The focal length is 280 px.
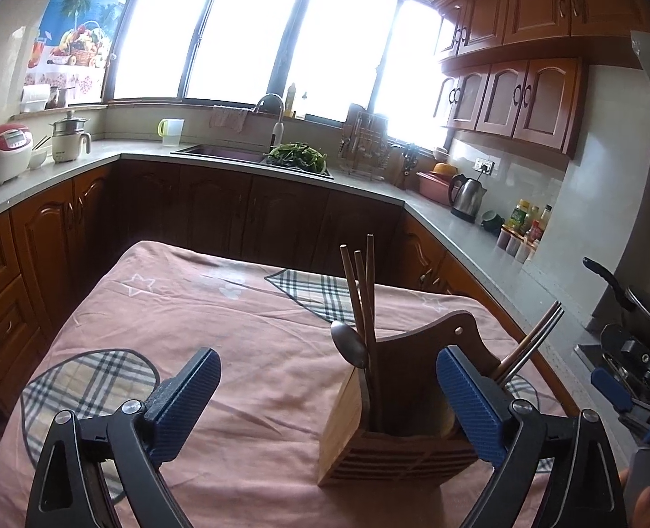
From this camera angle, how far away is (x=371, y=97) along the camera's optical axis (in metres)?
1.681

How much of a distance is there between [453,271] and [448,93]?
126.5cm

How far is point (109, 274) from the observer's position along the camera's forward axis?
381mm

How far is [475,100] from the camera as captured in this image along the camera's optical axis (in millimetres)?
1132

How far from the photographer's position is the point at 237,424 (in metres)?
0.244

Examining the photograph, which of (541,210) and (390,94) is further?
(390,94)

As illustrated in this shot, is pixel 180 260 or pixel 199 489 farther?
pixel 180 260

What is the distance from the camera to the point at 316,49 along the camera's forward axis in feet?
4.941

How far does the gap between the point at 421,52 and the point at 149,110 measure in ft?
6.356

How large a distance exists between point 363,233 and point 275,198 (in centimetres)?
44.8

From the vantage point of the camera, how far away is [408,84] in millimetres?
1662

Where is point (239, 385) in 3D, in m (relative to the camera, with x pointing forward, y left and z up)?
(0.289, 0.098, -0.138)

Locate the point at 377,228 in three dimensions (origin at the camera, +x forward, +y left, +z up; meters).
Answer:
(1.326, -0.250, 0.171)

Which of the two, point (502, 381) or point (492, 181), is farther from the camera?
point (492, 181)

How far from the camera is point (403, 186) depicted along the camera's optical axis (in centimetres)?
161.5

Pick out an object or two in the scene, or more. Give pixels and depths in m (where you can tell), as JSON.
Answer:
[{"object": "wooden utensil holder", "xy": [396, 431]}, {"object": "pink tablecloth", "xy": [230, 335], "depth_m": 0.354}, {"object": "metal spoon", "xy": [349, 342], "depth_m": 0.165}]

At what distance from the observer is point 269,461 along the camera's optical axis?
218 millimetres

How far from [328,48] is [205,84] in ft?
2.874
